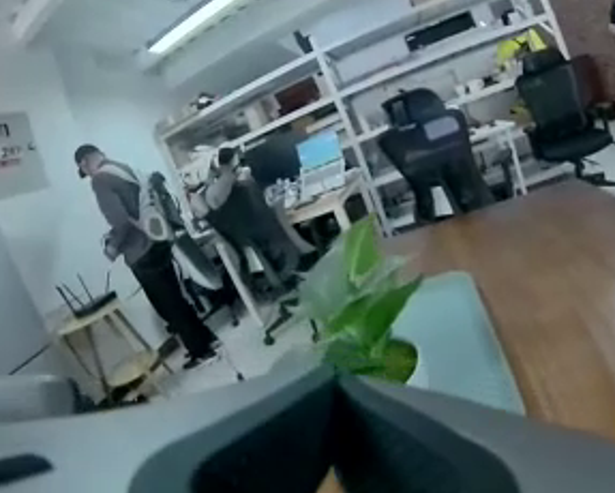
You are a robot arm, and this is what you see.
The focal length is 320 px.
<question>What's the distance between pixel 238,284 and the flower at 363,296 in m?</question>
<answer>2.09</answer>
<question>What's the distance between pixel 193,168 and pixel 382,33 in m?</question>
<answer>2.12</answer>
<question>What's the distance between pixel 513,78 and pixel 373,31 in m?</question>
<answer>1.23</answer>
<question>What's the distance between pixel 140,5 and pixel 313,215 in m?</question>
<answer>2.53</answer>
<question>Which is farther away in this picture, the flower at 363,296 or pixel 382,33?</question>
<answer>pixel 382,33</answer>
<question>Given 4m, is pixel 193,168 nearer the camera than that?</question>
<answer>Yes</answer>
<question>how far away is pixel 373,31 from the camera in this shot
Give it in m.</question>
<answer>2.30</answer>
